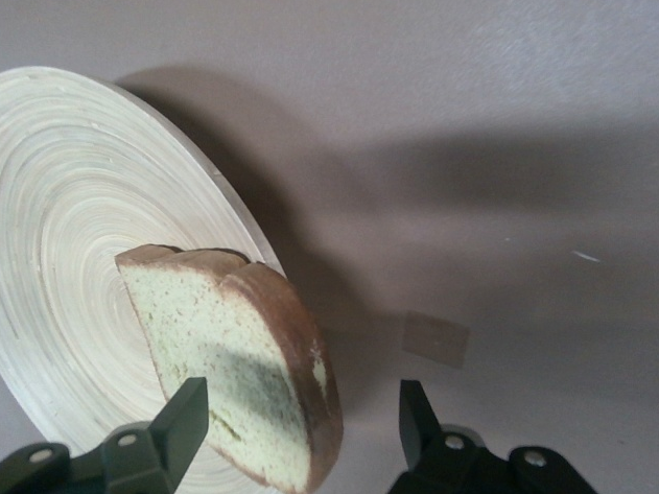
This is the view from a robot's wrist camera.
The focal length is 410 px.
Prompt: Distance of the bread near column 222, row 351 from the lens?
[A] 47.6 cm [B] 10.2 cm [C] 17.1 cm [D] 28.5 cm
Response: [C]

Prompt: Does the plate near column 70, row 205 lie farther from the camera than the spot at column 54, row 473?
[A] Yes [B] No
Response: [A]

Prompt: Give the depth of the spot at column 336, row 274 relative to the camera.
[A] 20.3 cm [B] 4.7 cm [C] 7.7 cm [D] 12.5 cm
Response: [A]

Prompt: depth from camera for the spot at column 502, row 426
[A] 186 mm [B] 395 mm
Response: [A]

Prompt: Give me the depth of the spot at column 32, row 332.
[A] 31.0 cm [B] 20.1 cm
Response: [A]

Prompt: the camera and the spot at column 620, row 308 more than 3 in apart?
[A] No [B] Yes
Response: [B]

